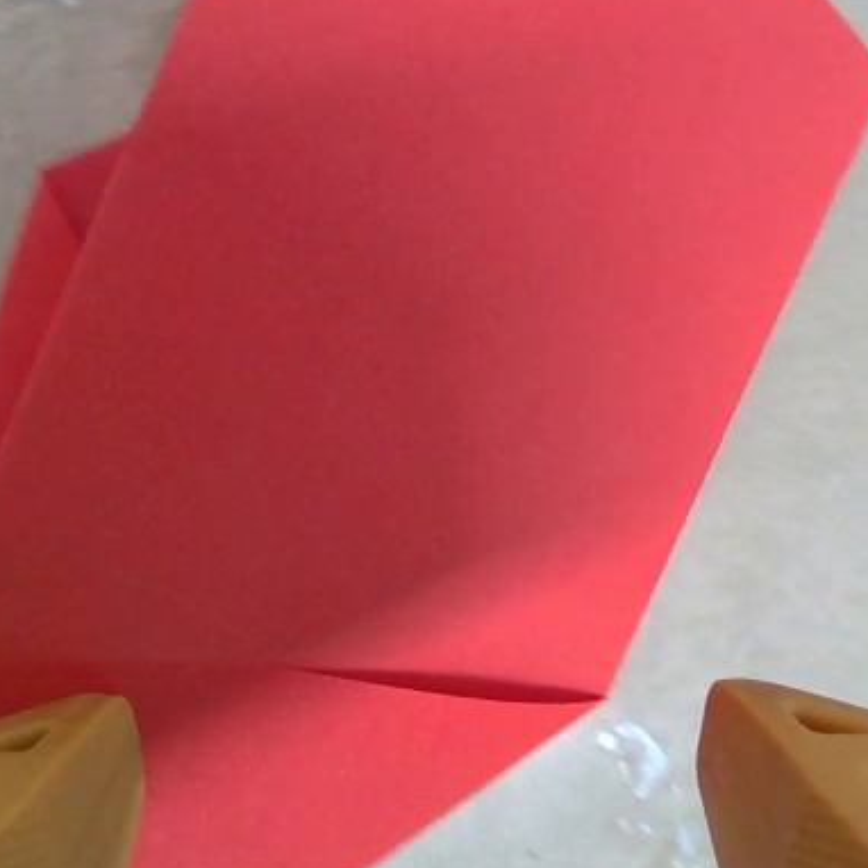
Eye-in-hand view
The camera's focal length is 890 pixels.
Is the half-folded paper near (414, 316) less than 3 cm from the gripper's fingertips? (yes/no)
No
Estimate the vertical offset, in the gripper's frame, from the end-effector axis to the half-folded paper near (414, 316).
Up 3.4 cm
